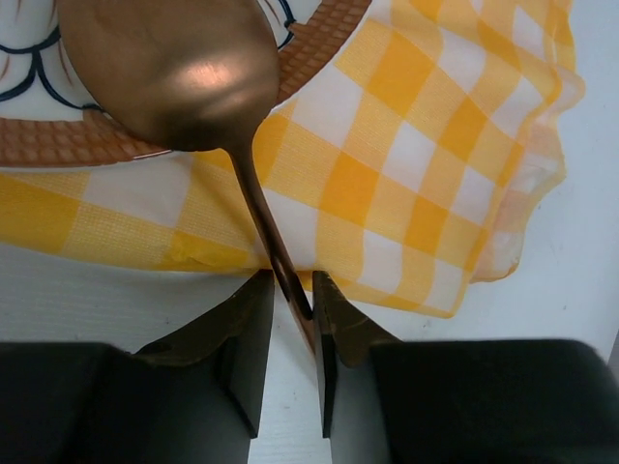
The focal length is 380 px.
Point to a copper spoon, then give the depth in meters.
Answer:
(209,106), 0.093 meters

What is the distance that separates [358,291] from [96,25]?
5.27 inches

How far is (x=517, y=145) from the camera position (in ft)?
0.68

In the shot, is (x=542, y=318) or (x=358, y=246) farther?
(x=542, y=318)

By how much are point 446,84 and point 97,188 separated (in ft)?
0.48

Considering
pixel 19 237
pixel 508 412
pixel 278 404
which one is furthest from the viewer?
pixel 278 404

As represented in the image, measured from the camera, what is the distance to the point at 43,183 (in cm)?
9.8

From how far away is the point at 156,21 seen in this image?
8.5 cm

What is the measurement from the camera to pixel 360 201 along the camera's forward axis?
16.3cm

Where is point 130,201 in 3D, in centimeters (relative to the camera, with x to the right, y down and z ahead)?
(-5.4, -1.1, 11.2)

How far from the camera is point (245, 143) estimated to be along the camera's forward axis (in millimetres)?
106

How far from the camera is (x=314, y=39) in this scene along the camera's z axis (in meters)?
0.11

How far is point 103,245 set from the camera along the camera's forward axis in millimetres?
112

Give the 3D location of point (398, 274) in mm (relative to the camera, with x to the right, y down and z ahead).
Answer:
(42, 18, 184)

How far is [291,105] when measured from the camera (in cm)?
13.4

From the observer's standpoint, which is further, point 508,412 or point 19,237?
point 19,237

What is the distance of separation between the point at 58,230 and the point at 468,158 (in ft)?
0.59

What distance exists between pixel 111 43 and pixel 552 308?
371mm
